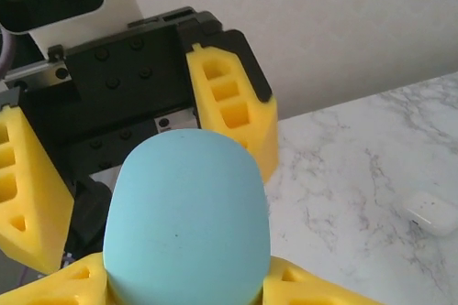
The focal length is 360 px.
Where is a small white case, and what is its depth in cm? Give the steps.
Location: (436, 214)
Endpoints: (423, 229), (439, 197)
Size in the image = √((439 - 423)² + (229 - 197)²) = 36 px
True size ≈ 4.5 cm
Distance = focal length · true size / size in the image = 360 · 4.5 / 36 = 45.0 cm
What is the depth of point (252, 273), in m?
0.079
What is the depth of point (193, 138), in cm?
10.7
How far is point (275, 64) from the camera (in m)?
0.698
